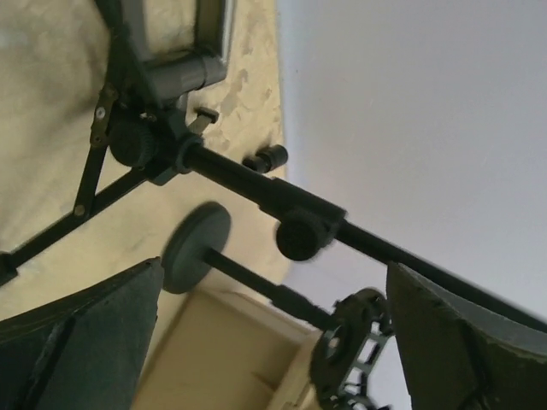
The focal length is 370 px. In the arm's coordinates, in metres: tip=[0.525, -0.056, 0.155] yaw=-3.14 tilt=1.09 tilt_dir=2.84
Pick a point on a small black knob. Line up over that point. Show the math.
Small black knob: at (133, 144)
Going straight down, the gripper lands at: (20, 129)
Offset right in the picture ~ 0.019 m
Offset up in the picture ~ 0.002 m
Picture right, in the arm's axes = (cos(yaw), sin(yaw)) = (cos(-3.14), sin(-3.14)) = (-1.000, -0.002)
Picture up, in the arm's axes = (-sin(yaw), cos(yaw)) = (0.002, -1.000)
Move = offset right * picture right + offset up * picture up = 0.019 * (-1.000, -0.002) + 0.002 * (0.002, -1.000) = (-0.019, -0.002) m
Goal = tip + move = (0.525, -0.056) + (-0.019, -0.002) = (0.506, -0.058) m
Distance to move = sqrt((-0.019)**2 + (-0.002)**2) = 0.019 m
Lined up already (within 0.02 m)? 0.019 < 0.02, so yes
